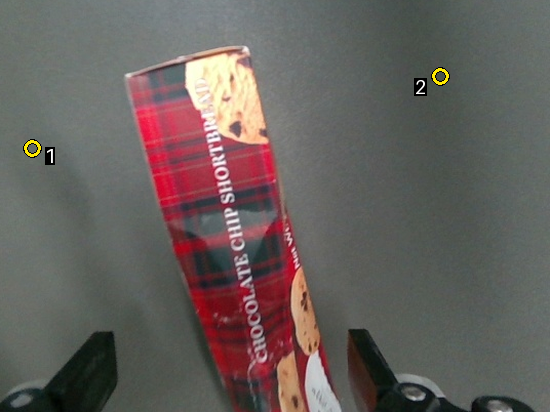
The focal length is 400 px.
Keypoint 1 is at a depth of 196 millimeters.
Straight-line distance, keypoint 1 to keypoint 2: 217 millimeters.
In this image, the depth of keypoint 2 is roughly 217 millimeters.
